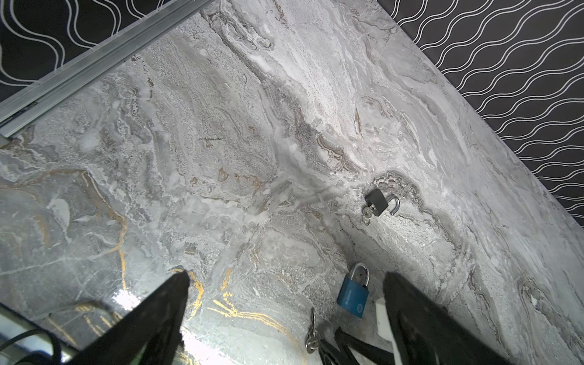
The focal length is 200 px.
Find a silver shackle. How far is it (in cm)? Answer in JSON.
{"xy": [357, 265], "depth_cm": 29.0}
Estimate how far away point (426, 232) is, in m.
0.363
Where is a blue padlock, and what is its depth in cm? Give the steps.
Pixel: (353, 294)
Edge pixels: (342, 284), (368, 292)
Span in pixels = √((368 - 342)² + (292 - 284)²) = 27 px
Actual span ≈ 3.9 cm
Distance from the camera = focal length × actual span / span in pixels = 200 × 3.9 / 27 = 28.9 cm
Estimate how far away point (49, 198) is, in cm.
19.7
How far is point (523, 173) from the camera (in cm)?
52.8
